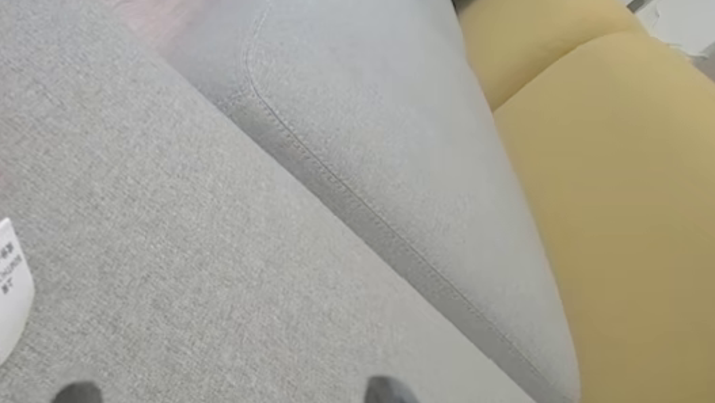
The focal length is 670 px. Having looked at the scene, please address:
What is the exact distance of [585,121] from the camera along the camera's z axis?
1.368 m

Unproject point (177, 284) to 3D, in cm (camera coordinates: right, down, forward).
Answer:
(-6.8, 3.0, 24.8)

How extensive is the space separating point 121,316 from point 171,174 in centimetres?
10.2

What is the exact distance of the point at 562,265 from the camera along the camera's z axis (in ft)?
3.502

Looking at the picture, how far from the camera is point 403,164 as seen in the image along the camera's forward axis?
2.264 ft

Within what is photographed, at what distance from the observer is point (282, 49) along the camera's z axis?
67.8cm

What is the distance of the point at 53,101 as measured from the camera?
27.2 cm

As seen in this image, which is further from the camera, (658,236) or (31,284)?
(658,236)

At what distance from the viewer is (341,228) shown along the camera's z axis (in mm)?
441

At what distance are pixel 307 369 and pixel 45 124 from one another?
14.5cm

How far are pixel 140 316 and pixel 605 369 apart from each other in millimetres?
754

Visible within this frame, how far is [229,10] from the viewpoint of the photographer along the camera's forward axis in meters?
0.833

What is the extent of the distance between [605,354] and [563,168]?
0.486 meters

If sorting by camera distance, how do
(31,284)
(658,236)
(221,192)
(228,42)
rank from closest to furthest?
(31,284) → (221,192) → (228,42) → (658,236)

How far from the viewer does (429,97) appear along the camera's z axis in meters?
0.929

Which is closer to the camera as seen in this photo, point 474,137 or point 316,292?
point 316,292

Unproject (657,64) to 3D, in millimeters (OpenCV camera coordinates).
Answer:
(538, -239, 1404)

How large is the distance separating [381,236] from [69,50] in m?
0.373

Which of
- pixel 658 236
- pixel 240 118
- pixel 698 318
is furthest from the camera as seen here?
pixel 658 236

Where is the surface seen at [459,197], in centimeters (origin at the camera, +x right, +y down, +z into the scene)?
(10.4, -0.1, 75.0)

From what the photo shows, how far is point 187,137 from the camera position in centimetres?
34.6

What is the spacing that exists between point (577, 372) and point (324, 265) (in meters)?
0.546
